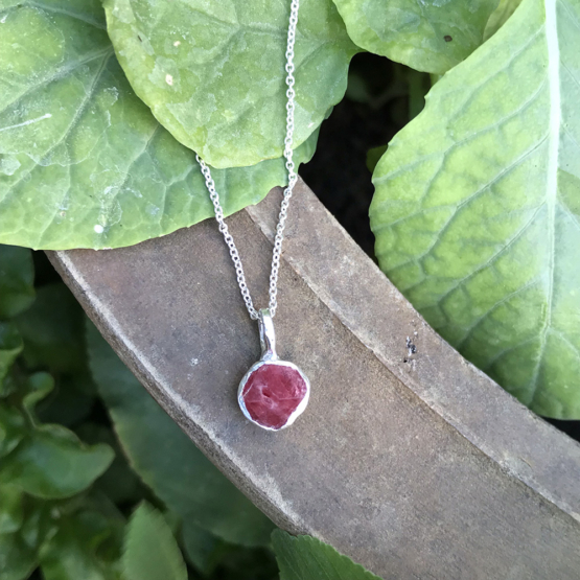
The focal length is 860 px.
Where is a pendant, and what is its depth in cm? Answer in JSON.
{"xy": [273, 385], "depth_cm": 13.0}
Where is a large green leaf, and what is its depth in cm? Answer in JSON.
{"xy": [171, 455], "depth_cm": 16.0}
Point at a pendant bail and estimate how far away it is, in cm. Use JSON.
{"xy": [267, 335], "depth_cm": 13.4}
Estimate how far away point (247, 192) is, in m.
0.135
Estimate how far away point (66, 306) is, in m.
0.165
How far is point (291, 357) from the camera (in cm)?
13.5
